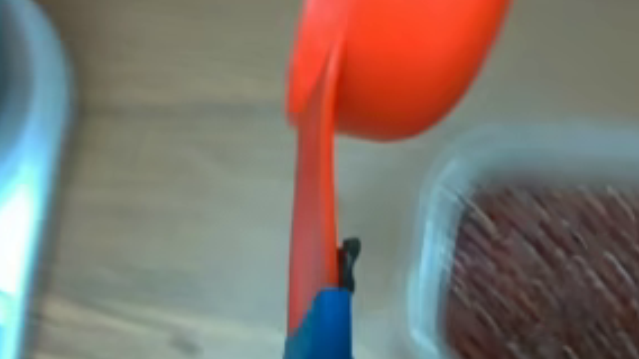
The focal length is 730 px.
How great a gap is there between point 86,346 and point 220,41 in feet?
0.551

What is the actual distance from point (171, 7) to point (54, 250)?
0.139 metres

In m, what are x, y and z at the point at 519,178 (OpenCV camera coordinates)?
(0.088, 0.000, 0.320)

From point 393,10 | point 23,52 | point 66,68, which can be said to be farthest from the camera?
point 66,68

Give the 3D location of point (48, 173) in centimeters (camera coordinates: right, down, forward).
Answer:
(-13.2, -0.2, 35.9)

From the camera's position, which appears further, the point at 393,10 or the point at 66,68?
the point at 66,68

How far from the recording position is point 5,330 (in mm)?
338

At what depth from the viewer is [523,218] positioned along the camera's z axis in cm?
32.5

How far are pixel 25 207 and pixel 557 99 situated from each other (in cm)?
26.4

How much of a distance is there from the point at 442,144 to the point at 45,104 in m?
0.194

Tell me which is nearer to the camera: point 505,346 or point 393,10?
point 393,10

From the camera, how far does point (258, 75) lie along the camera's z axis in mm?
378

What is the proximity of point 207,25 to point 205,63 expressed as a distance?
0.021 meters

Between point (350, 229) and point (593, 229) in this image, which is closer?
point (593, 229)

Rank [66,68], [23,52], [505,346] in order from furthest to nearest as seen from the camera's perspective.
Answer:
[66,68] → [23,52] → [505,346]

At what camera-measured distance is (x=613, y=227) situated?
1.041 ft

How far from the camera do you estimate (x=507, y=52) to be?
37.1 centimetres

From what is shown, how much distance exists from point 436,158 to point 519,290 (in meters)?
0.080

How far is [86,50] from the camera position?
38.9cm

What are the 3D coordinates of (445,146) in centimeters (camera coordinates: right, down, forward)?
(6.3, -1.6, 36.2)

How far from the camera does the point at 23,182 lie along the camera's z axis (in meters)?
0.350

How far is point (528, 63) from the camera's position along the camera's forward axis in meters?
0.369

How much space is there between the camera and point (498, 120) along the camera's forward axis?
0.363 metres
